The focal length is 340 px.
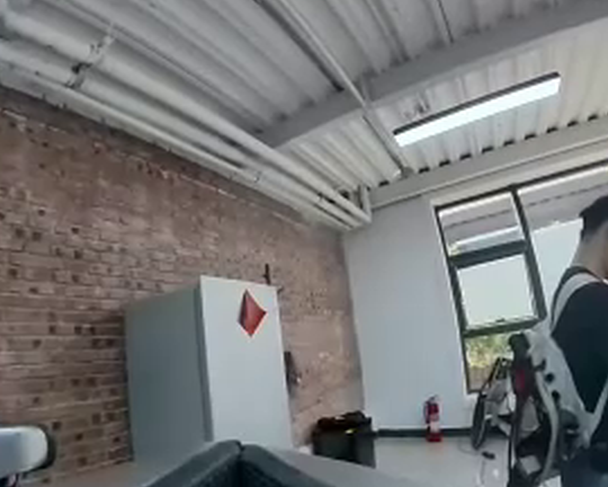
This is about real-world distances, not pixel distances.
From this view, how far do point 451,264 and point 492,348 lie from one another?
1.00 metres

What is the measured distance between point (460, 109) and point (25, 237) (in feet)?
8.09

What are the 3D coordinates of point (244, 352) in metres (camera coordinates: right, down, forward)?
(-0.226, 0.424, 1.255)

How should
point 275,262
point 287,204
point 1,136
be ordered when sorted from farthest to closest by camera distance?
point 287,204 → point 275,262 → point 1,136

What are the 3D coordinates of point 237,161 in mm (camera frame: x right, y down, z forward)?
(-436, -558, 2234)

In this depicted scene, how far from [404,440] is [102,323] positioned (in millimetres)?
3178

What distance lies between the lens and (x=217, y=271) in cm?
209.0

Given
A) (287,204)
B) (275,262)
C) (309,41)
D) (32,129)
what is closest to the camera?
(32,129)

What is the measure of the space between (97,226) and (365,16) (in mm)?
1779

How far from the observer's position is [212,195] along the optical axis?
2.24m

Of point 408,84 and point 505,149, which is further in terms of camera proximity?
point 505,149

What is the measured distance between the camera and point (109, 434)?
120.8 centimetres

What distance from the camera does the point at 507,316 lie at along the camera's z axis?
337.7 cm

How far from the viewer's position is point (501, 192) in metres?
3.61

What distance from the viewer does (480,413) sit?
2824 millimetres

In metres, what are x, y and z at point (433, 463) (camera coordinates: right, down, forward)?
(1.150, 1.805, 2.490)

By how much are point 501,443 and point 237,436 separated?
2.79 m

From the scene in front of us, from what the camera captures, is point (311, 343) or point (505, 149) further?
point (505, 149)

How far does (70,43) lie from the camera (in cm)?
108.3

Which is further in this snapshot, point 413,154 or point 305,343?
point 413,154

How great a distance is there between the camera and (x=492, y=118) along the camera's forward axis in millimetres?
2830

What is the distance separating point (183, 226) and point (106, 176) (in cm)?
54.0

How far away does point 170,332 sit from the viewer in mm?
1193
